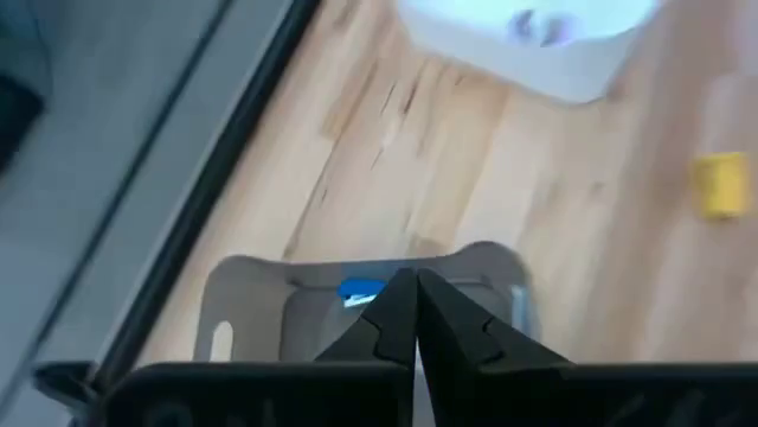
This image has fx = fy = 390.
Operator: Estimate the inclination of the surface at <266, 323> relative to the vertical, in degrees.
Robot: around 2 degrees
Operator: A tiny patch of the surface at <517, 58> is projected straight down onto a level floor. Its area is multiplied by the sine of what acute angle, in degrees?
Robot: around 5 degrees
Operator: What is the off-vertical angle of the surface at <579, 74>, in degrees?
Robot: around 5 degrees
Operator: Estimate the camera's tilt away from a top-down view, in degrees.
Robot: around 27 degrees
